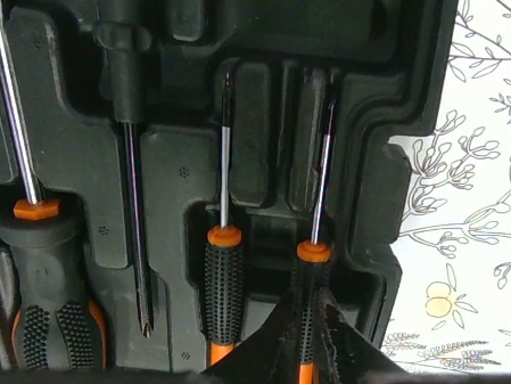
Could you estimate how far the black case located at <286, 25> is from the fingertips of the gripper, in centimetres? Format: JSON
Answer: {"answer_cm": 8.3}
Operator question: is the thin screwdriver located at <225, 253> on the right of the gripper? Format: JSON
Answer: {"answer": false}
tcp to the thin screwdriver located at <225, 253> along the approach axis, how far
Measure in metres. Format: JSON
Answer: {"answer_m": 0.008}
